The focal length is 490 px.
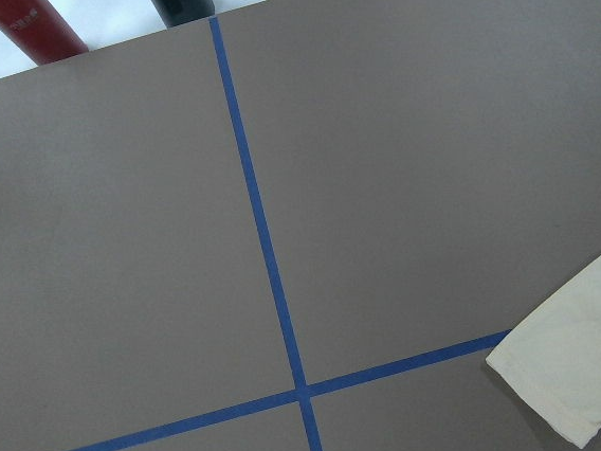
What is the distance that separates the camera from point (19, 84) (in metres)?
0.54

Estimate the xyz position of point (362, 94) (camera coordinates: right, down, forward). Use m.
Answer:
(0.062, -0.130, 0.489)

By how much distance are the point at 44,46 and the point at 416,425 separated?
0.58m

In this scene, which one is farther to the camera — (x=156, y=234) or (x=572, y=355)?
(x=156, y=234)

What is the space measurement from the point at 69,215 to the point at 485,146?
0.41m

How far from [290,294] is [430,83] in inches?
9.80

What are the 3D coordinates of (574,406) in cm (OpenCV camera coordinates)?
(22.0, 14.6, 39.3)

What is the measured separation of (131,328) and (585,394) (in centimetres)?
39.2

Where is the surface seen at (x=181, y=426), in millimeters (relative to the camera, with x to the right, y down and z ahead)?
(-103, 173, 427)

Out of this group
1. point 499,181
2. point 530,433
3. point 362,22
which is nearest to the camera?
point 530,433

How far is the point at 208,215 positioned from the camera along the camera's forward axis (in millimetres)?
474

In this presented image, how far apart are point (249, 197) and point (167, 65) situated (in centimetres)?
17.5

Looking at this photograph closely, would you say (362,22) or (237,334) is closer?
(237,334)

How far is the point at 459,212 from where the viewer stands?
0.45m

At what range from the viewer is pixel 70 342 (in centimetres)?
45.6

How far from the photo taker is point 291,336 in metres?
0.44

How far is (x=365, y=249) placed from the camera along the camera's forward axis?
1.476ft

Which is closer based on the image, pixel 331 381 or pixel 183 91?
pixel 331 381

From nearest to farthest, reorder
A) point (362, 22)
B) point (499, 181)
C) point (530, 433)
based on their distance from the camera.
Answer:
point (530, 433) < point (499, 181) < point (362, 22)

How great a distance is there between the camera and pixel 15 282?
477 mm

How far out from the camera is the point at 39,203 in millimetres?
496

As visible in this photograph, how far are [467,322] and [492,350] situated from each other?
3.0 centimetres

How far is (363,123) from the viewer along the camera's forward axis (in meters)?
0.48
